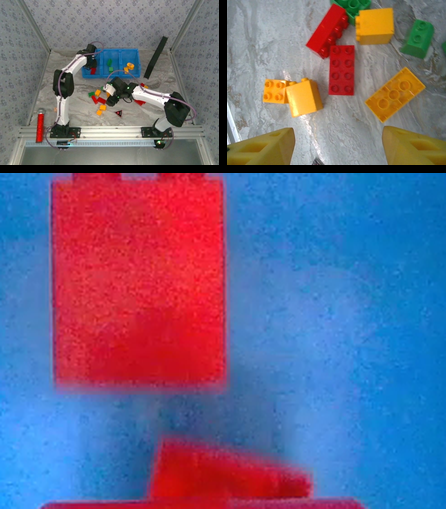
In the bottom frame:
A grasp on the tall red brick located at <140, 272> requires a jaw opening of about 32mm.
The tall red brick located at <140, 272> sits 132mm from the camera.
